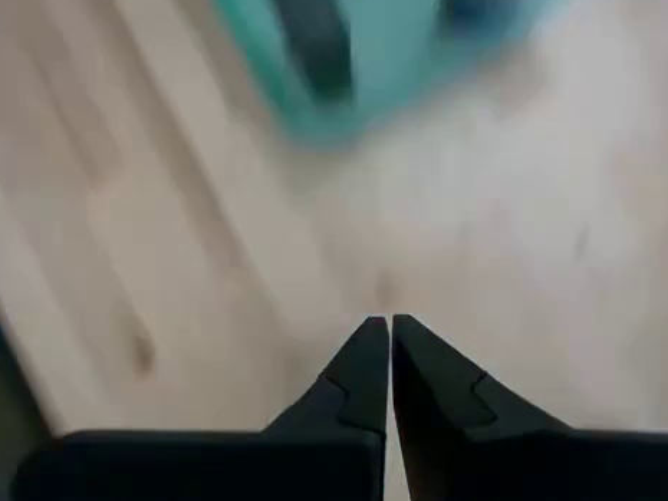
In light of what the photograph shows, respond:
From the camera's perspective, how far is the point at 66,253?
335 mm

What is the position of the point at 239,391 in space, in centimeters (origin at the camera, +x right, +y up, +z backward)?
(-6.5, -9.8, -32.3)

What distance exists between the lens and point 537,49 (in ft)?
0.990

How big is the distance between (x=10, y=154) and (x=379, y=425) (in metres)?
0.378

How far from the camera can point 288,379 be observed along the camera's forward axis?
1.048ft

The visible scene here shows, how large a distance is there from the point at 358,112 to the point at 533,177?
0.405 ft

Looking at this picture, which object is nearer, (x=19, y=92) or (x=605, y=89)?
(x=605, y=89)

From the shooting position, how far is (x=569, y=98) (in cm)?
30.0

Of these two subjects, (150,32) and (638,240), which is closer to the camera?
(638,240)

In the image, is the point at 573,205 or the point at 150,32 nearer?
the point at 573,205

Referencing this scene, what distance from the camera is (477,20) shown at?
306 millimetres

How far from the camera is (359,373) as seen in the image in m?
0.074

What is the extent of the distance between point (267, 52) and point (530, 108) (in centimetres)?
18.0

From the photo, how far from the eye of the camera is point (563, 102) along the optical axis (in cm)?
30.0

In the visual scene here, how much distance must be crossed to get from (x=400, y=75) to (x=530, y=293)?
6.65 inches

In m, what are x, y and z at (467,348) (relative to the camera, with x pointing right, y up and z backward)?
(0.089, -0.065, -0.307)

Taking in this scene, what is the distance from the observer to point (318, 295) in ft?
1.041

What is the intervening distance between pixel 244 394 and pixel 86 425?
119 mm

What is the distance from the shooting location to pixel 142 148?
0.329 m

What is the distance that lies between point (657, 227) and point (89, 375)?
0.399m

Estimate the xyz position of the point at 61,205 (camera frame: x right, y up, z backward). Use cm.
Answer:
(-19.6, 3.2, -33.6)
